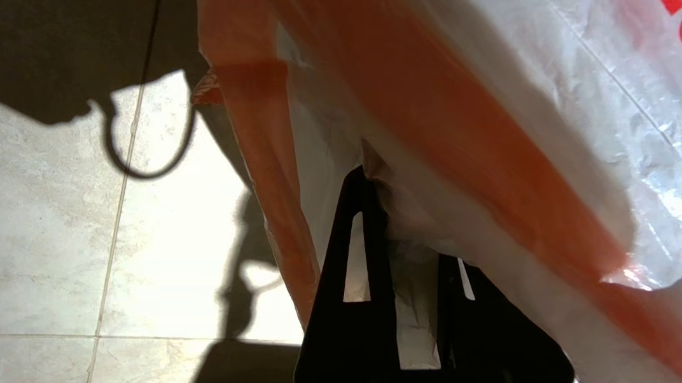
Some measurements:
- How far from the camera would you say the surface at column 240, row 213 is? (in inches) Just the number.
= 15.9
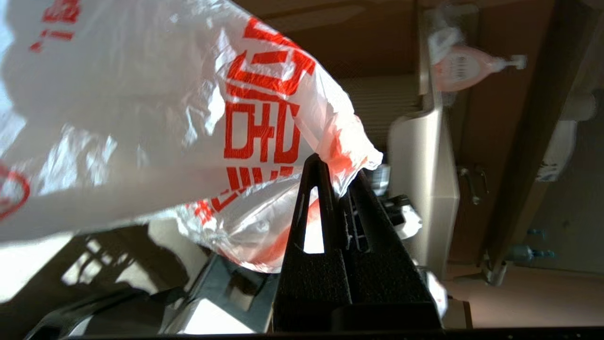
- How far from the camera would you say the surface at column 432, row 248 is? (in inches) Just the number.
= 27.7
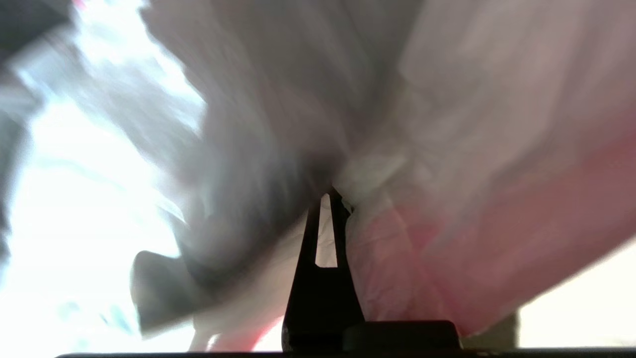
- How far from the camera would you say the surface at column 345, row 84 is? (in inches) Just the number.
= 4.4
